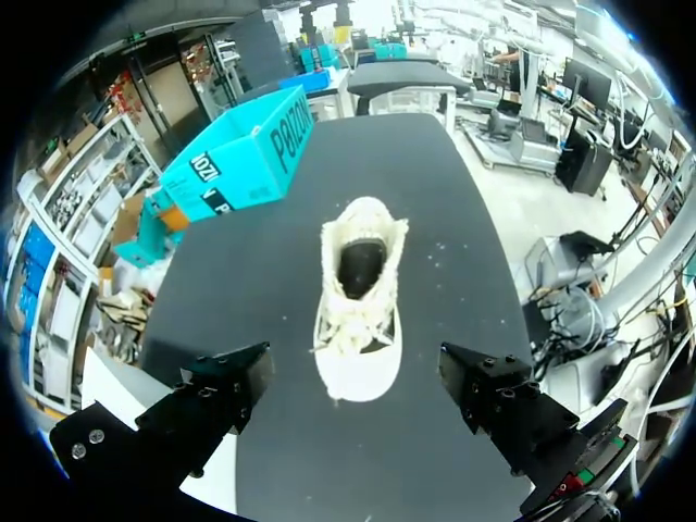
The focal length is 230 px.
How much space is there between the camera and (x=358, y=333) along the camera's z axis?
0.662ft

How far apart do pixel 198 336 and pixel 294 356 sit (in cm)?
18.5

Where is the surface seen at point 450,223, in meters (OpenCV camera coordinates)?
(0.154, -0.071, 0.343)

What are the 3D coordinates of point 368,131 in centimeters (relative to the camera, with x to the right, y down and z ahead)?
(3.8, -38.2, 56.4)

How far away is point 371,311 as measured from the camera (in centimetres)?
20.2

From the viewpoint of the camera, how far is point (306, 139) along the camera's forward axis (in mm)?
573

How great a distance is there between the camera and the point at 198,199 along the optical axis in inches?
16.40

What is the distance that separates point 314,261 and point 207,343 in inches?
8.72

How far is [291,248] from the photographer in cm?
36.6

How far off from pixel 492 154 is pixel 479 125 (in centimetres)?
65.7

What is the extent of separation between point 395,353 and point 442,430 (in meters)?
0.11

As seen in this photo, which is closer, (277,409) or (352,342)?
(352,342)

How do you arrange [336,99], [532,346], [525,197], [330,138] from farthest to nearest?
[525,197] > [336,99] > [532,346] > [330,138]

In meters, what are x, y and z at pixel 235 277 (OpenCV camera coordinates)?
(-0.203, 0.018, 0.355)

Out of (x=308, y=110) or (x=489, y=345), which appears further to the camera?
(x=308, y=110)

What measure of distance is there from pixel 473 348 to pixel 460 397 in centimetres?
19.4

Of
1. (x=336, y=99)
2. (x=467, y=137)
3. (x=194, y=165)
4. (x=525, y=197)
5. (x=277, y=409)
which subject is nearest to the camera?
(x=277, y=409)

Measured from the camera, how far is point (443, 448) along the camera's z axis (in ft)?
0.60

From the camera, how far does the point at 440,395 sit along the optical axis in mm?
218

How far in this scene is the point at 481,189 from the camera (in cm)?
139.6

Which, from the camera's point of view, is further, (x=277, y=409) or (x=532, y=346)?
(x=532, y=346)

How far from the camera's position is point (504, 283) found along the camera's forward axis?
27.3cm

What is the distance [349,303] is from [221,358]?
0.457 ft
